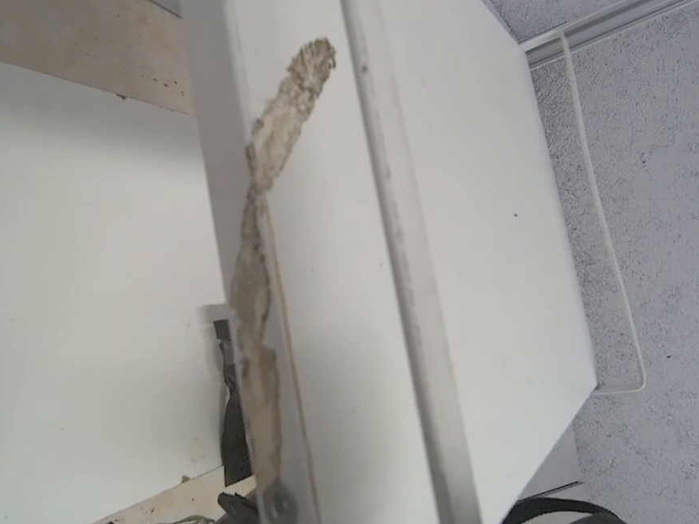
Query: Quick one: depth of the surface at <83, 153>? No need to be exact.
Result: roughly 25 centimeters
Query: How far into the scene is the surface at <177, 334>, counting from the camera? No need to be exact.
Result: roughly 28 centimeters
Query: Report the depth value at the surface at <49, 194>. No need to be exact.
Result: roughly 23 centimeters
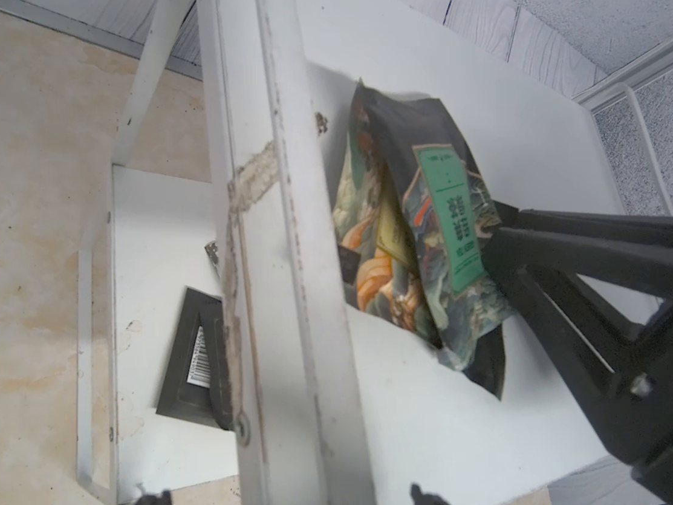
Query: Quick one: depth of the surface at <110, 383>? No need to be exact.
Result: roughly 22 centimeters
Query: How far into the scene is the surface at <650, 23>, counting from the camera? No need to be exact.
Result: roughly 67 centimeters
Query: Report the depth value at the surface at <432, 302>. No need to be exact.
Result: roughly 13 centimeters
